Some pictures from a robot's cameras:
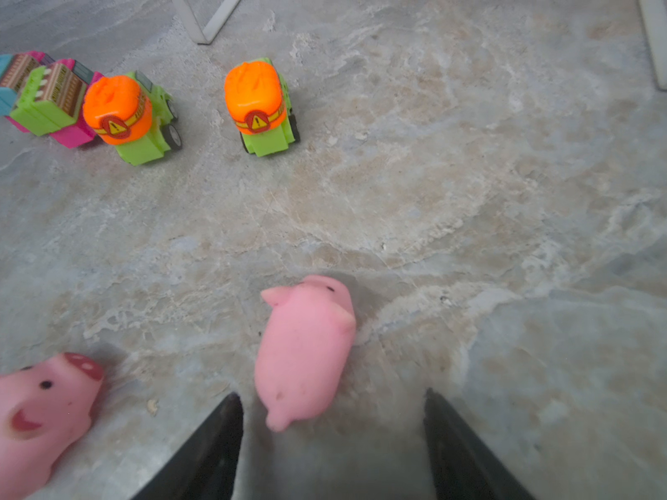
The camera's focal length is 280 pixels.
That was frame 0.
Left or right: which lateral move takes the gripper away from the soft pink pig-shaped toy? right
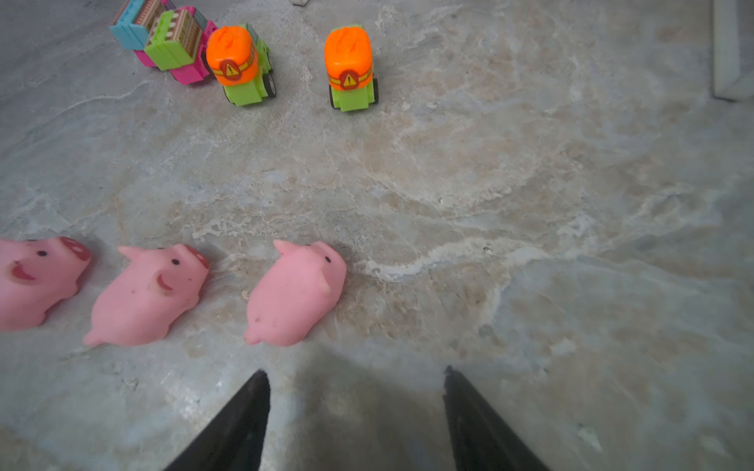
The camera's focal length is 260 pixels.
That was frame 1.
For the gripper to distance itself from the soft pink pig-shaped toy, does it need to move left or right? right
